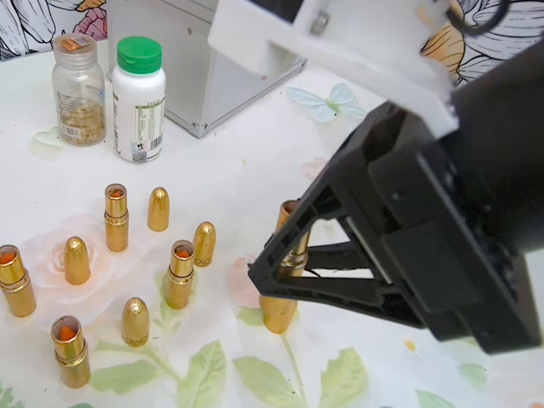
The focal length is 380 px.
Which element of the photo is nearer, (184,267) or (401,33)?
(401,33)

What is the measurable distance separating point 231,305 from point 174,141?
20.5cm

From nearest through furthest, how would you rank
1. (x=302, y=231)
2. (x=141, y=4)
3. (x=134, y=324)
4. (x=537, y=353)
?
(x=302, y=231) < (x=134, y=324) < (x=537, y=353) < (x=141, y=4)

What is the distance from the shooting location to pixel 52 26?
0.52 meters

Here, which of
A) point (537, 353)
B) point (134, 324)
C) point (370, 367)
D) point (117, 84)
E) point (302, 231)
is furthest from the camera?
point (537, 353)

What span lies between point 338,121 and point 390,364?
12.32 inches

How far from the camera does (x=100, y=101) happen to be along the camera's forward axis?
1.209ft

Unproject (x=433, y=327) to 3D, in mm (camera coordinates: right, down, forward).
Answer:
(49, 37, 135)

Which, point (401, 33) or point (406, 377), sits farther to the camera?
point (406, 377)

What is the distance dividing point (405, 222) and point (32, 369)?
0.804 ft

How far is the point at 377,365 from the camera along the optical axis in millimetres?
307

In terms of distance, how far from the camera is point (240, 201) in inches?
15.30

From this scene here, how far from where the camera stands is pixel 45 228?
0.30 meters

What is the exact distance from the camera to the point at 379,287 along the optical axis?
0.15 m

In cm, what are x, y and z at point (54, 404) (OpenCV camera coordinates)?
(-13.8, 12.1, 21.8)

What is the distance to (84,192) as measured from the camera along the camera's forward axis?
0.34m

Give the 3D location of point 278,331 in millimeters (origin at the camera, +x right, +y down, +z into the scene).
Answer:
(3, 92, 300)

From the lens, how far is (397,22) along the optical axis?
13.9cm

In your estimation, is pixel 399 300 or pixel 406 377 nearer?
pixel 399 300

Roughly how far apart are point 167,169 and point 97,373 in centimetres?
20.9

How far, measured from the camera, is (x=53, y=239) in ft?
0.98

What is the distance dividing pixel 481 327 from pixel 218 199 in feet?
0.93
